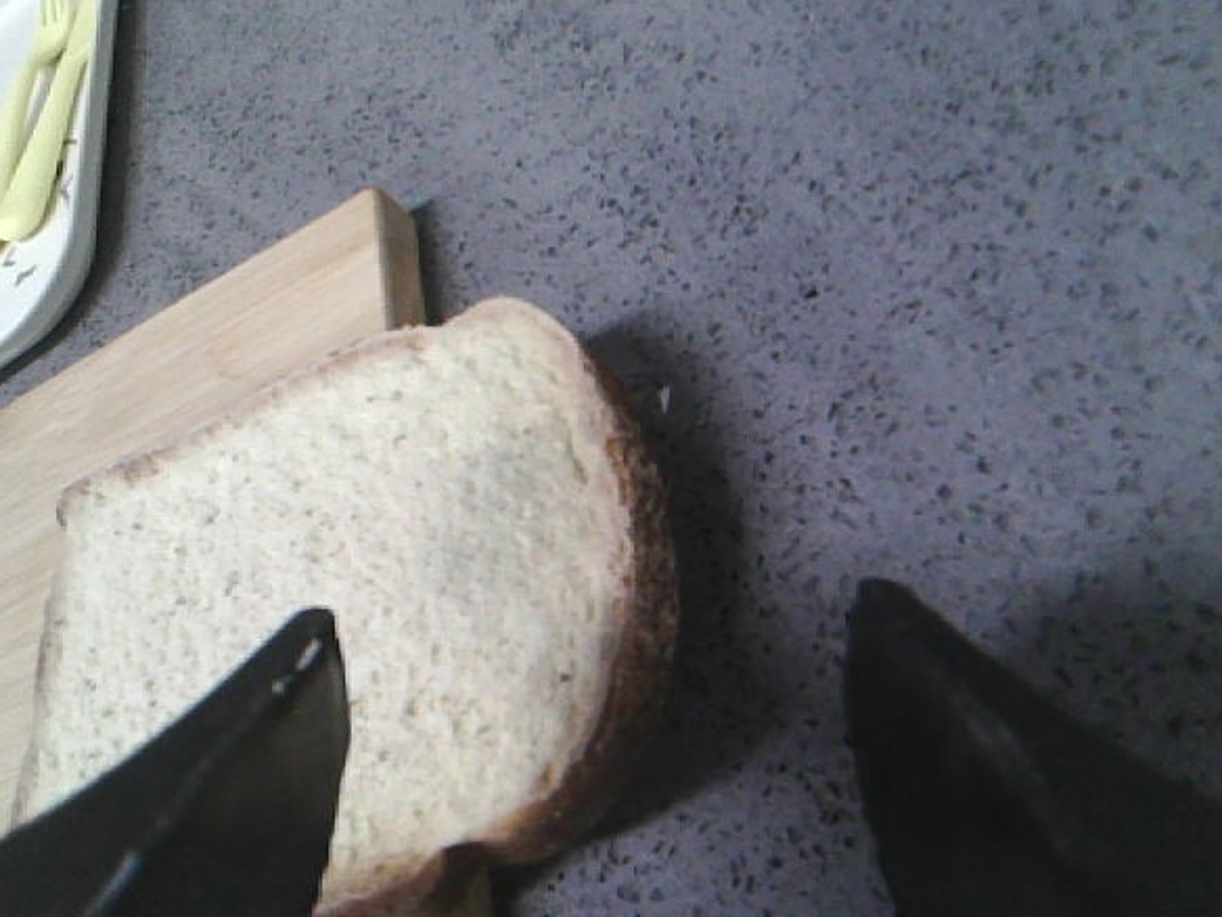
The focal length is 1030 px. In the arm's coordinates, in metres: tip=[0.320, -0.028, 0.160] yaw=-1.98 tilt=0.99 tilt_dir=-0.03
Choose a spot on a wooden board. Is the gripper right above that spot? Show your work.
Wooden board: at (335, 283)
Where the gripper would land: (801, 761)
Offset right in the picture ≈ -0.099 m
Offset up in the picture ≈ 0.120 m
Picture right, in the arm's axes = (cos(yaw), sin(yaw)) = (cos(-1.98), sin(-1.98)) = (-0.398, -0.917)
Picture up, in the arm's axes = (-sin(yaw), cos(yaw)) = (0.917, -0.398)
Move = offset right * picture right + offset up * picture up = -0.099 * (-0.398, -0.917) + 0.120 * (0.917, -0.398) = (0.149, 0.043) m
Target = tip + move = (0.320, -0.028) + (0.149, 0.043) = (0.469, 0.015) m
Length of the move = sqrt(0.149^2 + 0.043^2) = 0.155 m
Lined up (within 0.02 m)? 0.155 >= 0.02, so no
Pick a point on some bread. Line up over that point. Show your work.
Bread: at (448, 486)
Where the gripper would land: (801, 761)
Offset right in the picture ≈ -0.047 m
Offset up in the picture ≈ 0.046 m
Picture right, in the arm's axes = (cos(yaw), sin(yaw)) = (cos(-1.98), sin(-1.98)) = (-0.398, -0.917)
Picture up, in the arm's axes = (-sin(yaw), cos(yaw)) = (0.917, -0.398)
Move = offset right * picture right + offset up * picture up = -0.047 * (-0.398, -0.917) + 0.046 * (0.917, -0.398) = (0.061, 0.025) m
Target = tip + move = (0.320, -0.028) + (0.061, 0.025) = (0.381, -0.003) m
Length of the move = sqrt(0.061^2 + 0.025^2) = 0.066 m
Lined up to begin with (within 0.02 m)? 0.066 >= 0.02, so no
